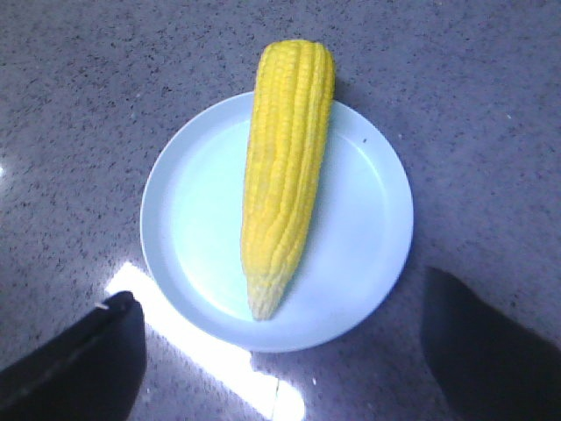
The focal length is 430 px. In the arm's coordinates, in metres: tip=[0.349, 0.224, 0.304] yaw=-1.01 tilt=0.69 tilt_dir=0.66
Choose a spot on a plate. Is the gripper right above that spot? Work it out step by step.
Plate: pixel (361, 227)
Going straight down, the gripper lands at: (311, 335)
Offset right in the picture ≈ 0.038 m
Offset up in the picture ≈ 0.070 m
Picture right, in the arm's axes = (cos(yaw), sin(yaw)) = (cos(-1.01), sin(-1.01)) = (0.532, -0.847)
Picture up, in the arm's axes = (-sin(yaw), cos(yaw)) = (0.847, 0.532)
Move = offset right × picture right + offset up × picture up = 0.038 × (0.532, -0.847) + 0.070 × (0.847, 0.532) = (0.080, 0.005) m
Target = tip + move = (0.349, 0.224) + (0.080, 0.005) = (0.429, 0.229) m
Distance to move = √(0.080² + 0.005²) = 0.080 m
Lined up (within 0.02 m)? 0.080 ≥ 0.02, so no
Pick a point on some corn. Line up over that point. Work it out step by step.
Corn: pixel (294, 83)
Going straight down, the gripper lands at: (311, 335)
Offset right in the picture ≈ -0.001 m
Offset up in the picture ≈ 0.149 m
Picture right, in the arm's axes = (cos(yaw), sin(yaw)) = (cos(-1.01), sin(-1.01)) = (0.532, -0.847)
Picture up, in the arm's axes = (-sin(yaw), cos(yaw)) = (0.847, 0.532)
Move = offset right × picture right + offset up × picture up = -0.001 × (0.532, -0.847) + 0.149 × (0.847, 0.532) = (0.126, 0.080) m
Target = tip + move = (0.349, 0.224) + (0.126, 0.080) = (0.475, 0.304) m
Distance to move = √(0.126² + 0.080²) = 0.149 m
Lined up before moving (within 0.02 m)? 0.149 ≥ 0.02, so no
